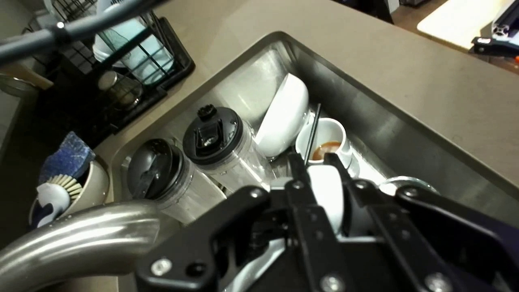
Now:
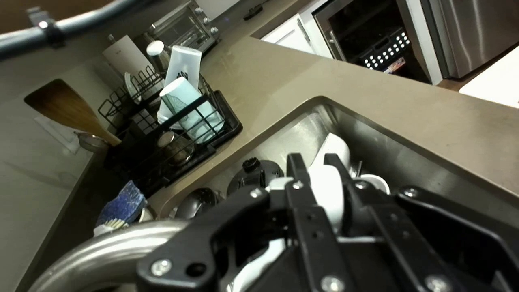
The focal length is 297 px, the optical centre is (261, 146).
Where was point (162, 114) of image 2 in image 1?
[100, 49]
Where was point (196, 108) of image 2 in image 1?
[140, 45]
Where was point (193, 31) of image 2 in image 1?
out of view
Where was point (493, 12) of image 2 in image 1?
out of view
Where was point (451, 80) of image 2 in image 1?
[407, 6]
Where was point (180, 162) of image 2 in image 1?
[128, 105]
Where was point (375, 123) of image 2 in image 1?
[335, 67]
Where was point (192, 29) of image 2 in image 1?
out of view
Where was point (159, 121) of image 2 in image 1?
[98, 58]
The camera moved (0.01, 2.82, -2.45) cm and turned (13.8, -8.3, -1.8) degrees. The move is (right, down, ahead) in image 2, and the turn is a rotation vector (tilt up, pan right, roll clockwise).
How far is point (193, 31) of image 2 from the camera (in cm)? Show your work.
In image 1: out of view, so can't triangulate
Depth by eye ≈ 220.0 cm
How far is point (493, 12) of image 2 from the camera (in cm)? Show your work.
In image 1: out of view, so can't triangulate
Depth by eye ≈ 161.0 cm
